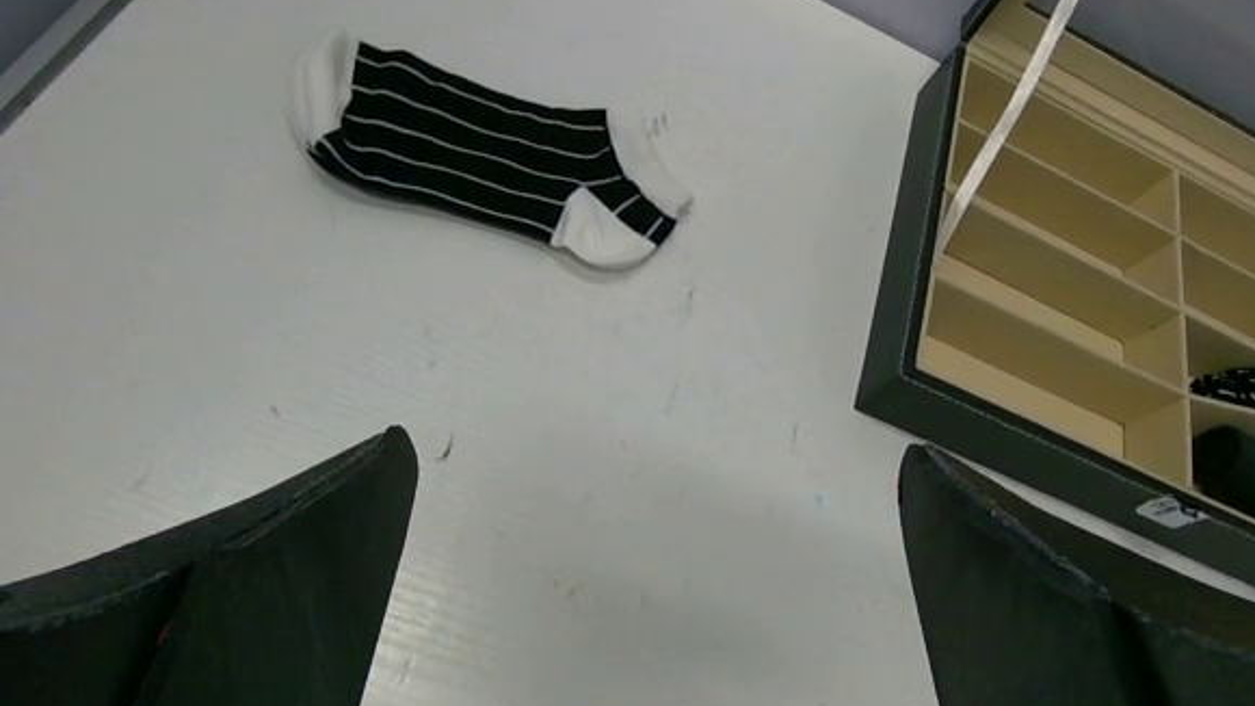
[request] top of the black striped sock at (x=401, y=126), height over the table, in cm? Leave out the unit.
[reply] 2
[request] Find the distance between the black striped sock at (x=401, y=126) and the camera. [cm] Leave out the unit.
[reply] 40
